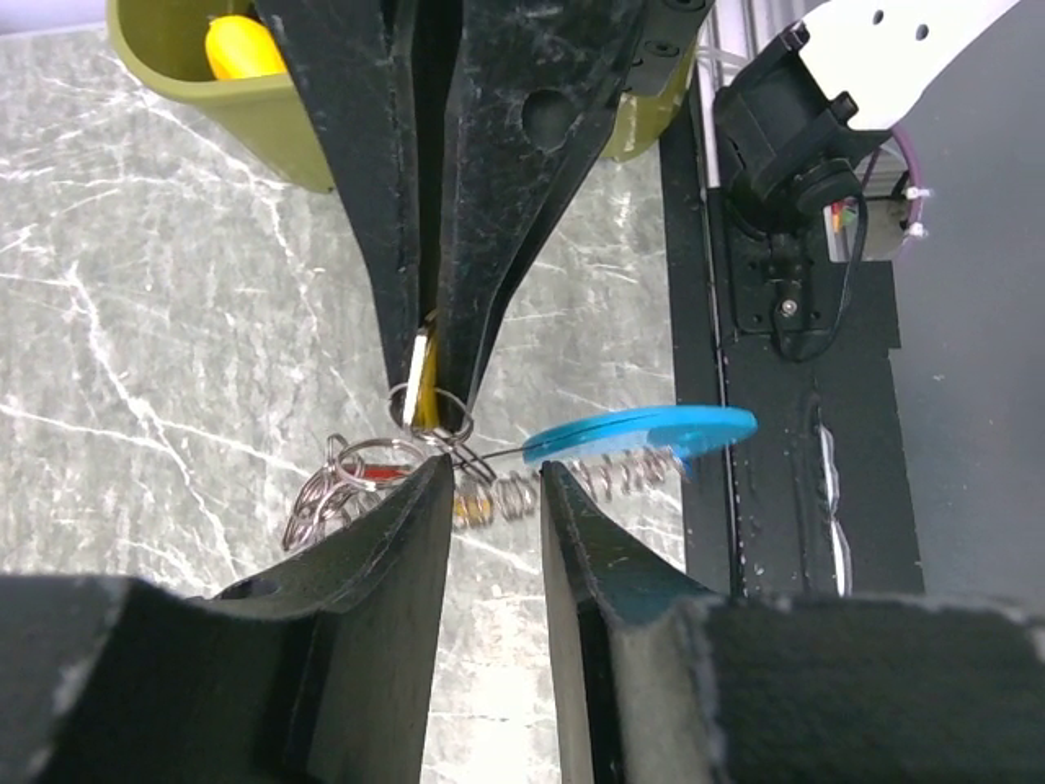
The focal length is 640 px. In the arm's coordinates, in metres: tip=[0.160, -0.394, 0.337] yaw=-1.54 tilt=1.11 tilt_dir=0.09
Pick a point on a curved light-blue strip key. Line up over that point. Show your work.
Curved light-blue strip key: at (644, 425)
Spot straight below the gripper: (572, 522)
Gap right in the image ≈ 0.035 m
Gap up in the image ≈ 0.013 m
Image right, in the arm's axes = (cos(yaw), sin(yaw)) = (cos(-1.54), sin(-1.54)) = (0.031, -1.000)
Image up, in the arm's axes = (-sin(yaw), cos(yaw)) = (1.000, 0.031)
Move = gap right × image right + gap up × image up = 0.035 × (0.031, -1.000) + 0.013 × (1.000, 0.031) = (0.014, -0.035) m
Target = tip + move = (0.160, -0.394) + (0.014, -0.035) = (0.174, -0.429) m
Length of the move = √(0.014² + (-0.035)²) = 0.038 m
Already lined up (within 0.02 m)? 0.038 ≥ 0.02, so no
